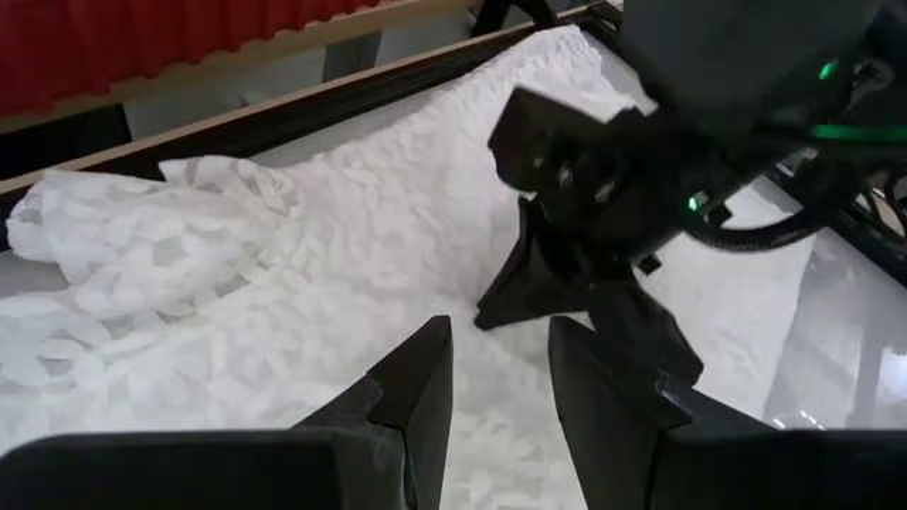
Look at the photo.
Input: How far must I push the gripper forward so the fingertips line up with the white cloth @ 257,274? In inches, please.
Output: 5.5 inches
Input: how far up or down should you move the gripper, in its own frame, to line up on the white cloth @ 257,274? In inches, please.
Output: down: 1.5 inches
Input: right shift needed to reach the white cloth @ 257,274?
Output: nope
